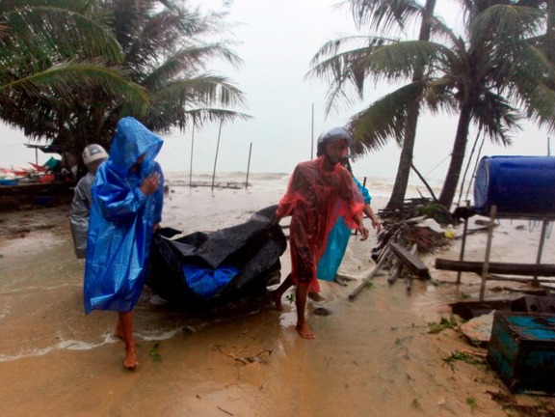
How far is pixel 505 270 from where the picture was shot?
14.3 ft

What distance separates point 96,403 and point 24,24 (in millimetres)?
5392

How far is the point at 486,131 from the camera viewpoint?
10045mm

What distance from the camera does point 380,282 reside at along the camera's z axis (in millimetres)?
4964

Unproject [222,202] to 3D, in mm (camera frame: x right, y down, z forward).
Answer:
(-1984, -219, 13569)

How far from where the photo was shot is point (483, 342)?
3.20 meters

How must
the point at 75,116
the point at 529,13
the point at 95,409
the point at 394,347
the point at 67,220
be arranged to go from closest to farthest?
the point at 95,409
the point at 394,347
the point at 529,13
the point at 67,220
the point at 75,116

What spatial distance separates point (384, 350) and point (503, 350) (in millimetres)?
798

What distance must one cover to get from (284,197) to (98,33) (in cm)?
439

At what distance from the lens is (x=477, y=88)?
8.82m

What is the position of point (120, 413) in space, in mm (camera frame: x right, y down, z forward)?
(-906, 1183, 2166)

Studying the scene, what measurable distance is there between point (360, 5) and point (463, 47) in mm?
2435

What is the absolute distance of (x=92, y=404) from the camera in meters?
2.22

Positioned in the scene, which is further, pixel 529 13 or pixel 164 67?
pixel 164 67

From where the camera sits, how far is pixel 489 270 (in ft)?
13.7

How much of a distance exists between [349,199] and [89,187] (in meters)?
2.47

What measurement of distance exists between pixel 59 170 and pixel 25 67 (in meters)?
7.01

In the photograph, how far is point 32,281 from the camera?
4.29m

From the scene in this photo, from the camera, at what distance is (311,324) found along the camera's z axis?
3.58 m

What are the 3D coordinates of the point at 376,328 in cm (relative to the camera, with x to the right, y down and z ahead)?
(88, 108, 356)

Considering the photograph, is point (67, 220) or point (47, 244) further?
point (67, 220)

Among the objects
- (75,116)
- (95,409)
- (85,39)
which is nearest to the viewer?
(95,409)

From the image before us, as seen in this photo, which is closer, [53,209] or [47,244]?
[47,244]
